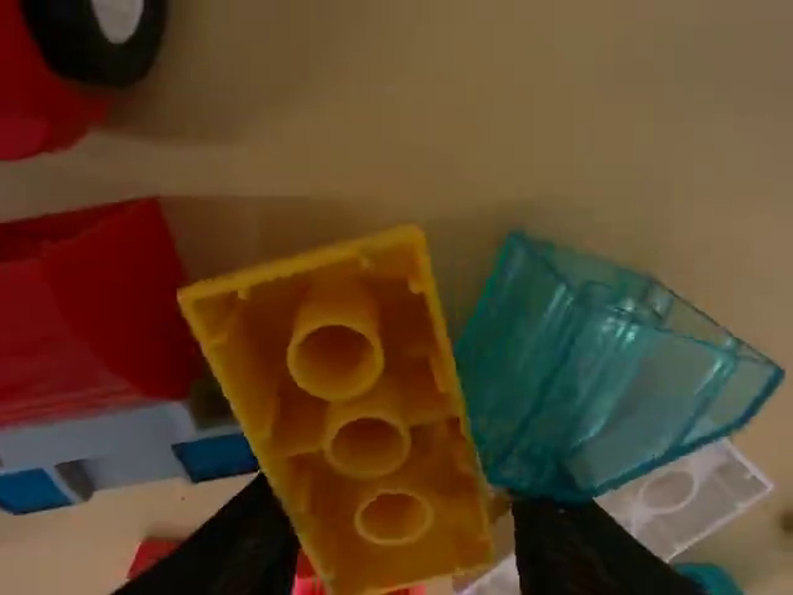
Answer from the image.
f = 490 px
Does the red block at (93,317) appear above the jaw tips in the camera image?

Yep

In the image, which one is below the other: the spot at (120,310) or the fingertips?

The fingertips

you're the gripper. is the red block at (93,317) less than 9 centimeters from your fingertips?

Yep

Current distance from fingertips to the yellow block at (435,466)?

19 millimeters

